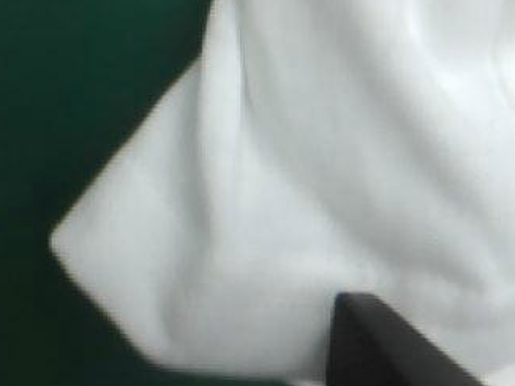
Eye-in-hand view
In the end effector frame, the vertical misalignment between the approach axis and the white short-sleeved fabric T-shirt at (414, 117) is three centimetres up.
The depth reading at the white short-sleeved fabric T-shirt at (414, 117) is twelve centimetres.
